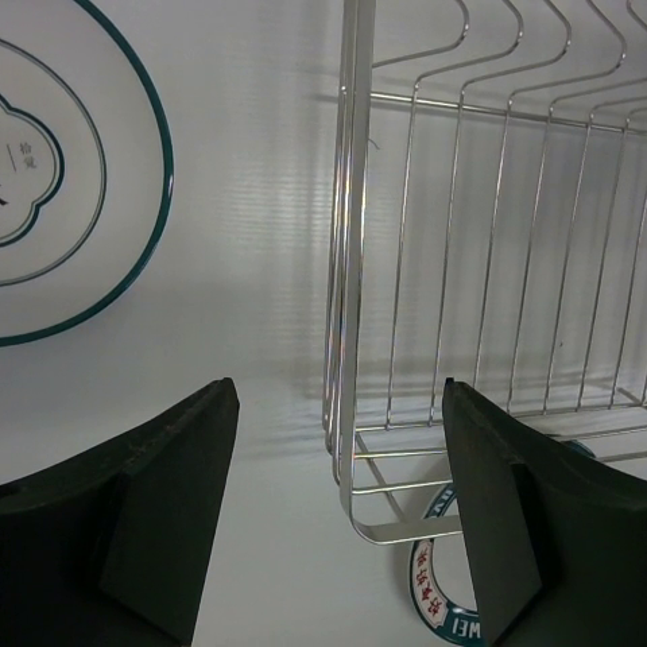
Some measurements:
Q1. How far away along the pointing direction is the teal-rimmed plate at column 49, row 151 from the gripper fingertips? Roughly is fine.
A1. 0.15 m ahead.

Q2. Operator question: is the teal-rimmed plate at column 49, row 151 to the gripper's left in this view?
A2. yes

